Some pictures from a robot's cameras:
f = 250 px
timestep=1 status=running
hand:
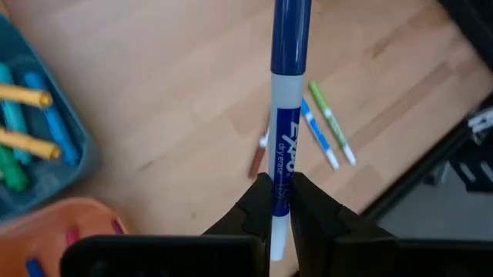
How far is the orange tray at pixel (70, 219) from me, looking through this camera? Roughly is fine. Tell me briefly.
It's roughly 11 inches from the lens.

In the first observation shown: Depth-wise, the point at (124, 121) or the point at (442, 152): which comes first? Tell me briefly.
Pretty sure it's the point at (124, 121).

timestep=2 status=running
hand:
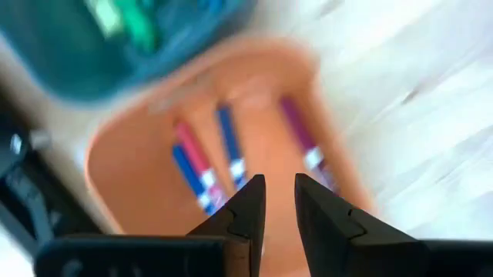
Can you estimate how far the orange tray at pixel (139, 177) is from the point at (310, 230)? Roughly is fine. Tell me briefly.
Approximately 6 inches.

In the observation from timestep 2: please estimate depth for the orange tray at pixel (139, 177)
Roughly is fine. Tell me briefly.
The orange tray at pixel (139, 177) sits about 7 inches away.

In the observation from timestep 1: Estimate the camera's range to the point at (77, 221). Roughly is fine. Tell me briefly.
Looks like 12 inches.

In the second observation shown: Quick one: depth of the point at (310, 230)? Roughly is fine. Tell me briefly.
Depth: 3 inches.

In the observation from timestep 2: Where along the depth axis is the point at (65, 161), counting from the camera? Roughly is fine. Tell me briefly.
The point at (65, 161) sits about 9 inches away.

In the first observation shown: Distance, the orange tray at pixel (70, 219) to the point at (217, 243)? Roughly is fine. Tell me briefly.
I'd say 13 inches.

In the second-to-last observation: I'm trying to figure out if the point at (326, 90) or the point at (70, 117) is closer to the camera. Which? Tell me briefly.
It's the point at (70, 117).

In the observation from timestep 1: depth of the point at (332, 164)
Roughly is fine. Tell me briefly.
The point at (332, 164) sits about 14 inches away.

